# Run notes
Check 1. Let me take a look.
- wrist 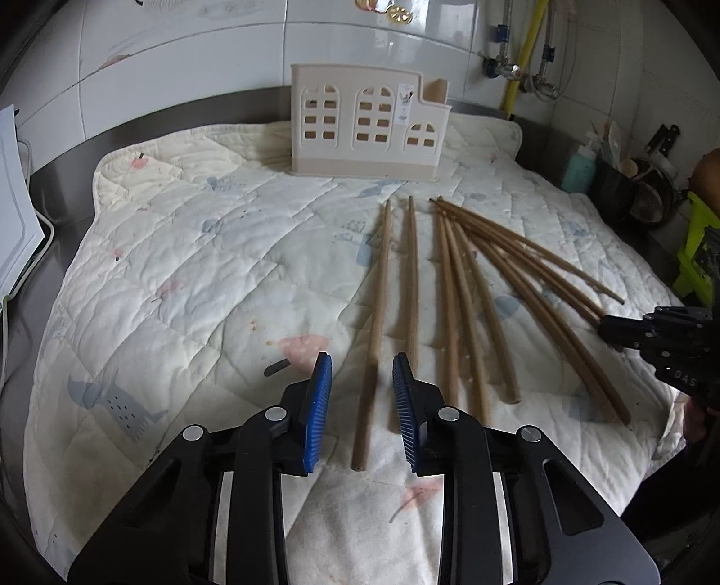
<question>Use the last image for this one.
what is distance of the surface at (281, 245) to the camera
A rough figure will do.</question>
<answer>21 cm</answer>
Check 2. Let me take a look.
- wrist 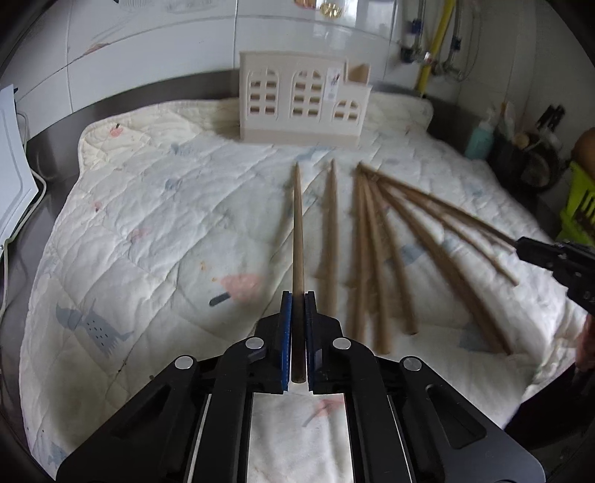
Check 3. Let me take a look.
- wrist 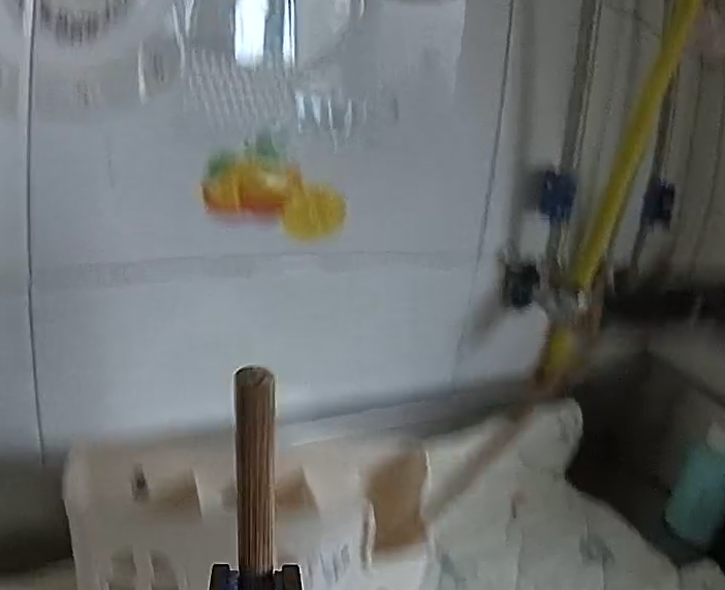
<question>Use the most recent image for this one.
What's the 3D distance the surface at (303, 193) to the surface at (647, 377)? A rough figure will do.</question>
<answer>50 cm</answer>
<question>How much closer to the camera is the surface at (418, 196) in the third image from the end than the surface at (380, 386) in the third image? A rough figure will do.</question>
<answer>19 cm</answer>
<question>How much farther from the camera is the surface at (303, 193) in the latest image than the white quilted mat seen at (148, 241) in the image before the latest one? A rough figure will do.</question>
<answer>23 cm</answer>
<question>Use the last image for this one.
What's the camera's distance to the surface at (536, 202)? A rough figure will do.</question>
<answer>53 cm</answer>
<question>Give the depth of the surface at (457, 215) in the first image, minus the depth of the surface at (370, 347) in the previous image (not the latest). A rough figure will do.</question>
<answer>13 cm</answer>
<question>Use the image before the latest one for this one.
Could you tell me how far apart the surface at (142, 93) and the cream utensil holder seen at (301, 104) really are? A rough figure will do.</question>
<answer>27 cm</answer>
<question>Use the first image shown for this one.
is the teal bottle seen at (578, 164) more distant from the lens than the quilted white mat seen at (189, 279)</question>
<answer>yes</answer>
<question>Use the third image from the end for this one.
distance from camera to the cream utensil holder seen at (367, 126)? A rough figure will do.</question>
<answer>28 cm</answer>
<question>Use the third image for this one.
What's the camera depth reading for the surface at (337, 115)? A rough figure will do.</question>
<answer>39 cm</answer>
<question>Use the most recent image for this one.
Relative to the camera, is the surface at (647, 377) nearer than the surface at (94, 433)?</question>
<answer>no</answer>
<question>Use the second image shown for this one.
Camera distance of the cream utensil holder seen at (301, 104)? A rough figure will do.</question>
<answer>28 cm</answer>
